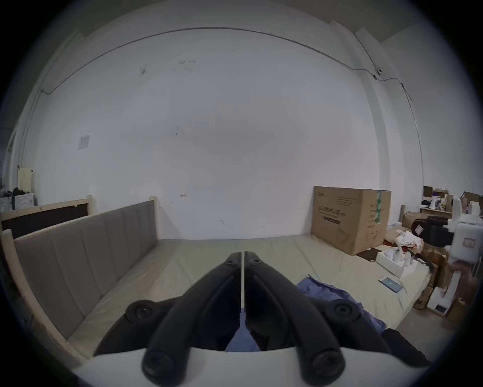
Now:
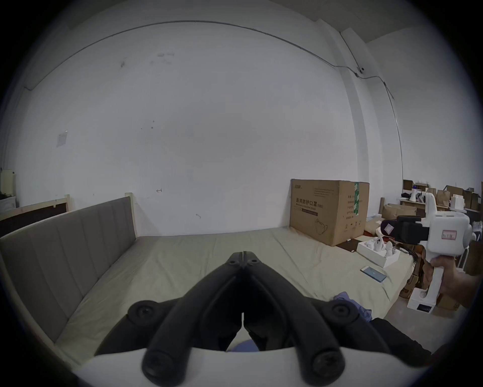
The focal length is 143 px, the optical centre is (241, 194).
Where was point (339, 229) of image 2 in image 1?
[360, 238]
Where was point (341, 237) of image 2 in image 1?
[361, 247]
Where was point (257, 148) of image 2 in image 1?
[281, 155]
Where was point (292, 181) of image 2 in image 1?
[315, 188]
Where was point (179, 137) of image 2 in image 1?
[204, 143]
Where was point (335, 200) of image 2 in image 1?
[357, 209]
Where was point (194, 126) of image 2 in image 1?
[218, 133]
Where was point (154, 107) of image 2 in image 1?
[178, 113]
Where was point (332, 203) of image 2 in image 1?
[355, 212]
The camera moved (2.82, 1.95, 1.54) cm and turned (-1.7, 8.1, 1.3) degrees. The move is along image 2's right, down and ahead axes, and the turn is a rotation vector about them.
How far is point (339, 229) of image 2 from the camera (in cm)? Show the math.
Same point in image 1: (360, 238)
Lens distortion: too large to triangulate
Depth ≈ 89.5 cm
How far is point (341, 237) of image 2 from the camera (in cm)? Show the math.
Same point in image 1: (361, 247)
Lens distortion: too large to triangulate
Depth ≈ 91.2 cm
